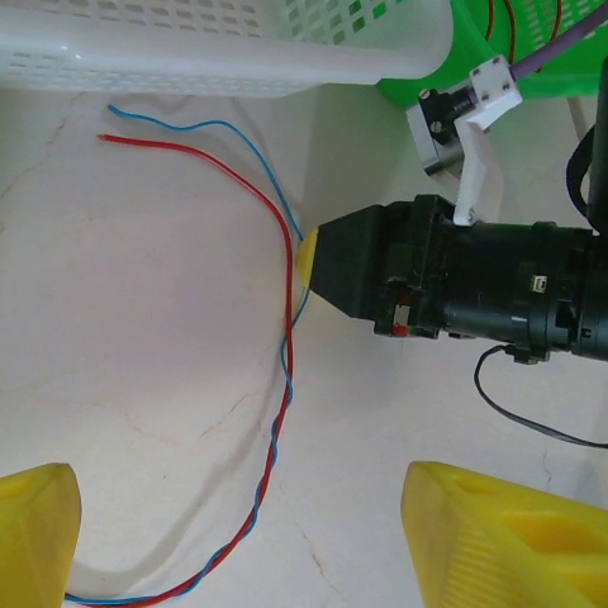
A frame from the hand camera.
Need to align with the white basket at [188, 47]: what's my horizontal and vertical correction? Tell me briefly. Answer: Just 1.9cm left and 7.8cm up.
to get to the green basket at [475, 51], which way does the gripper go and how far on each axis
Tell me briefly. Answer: 13.5cm right, 8.0cm up and 24.8cm forward in the gripper frame.
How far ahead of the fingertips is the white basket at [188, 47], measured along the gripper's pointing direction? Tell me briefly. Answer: Roughly 13.3cm.
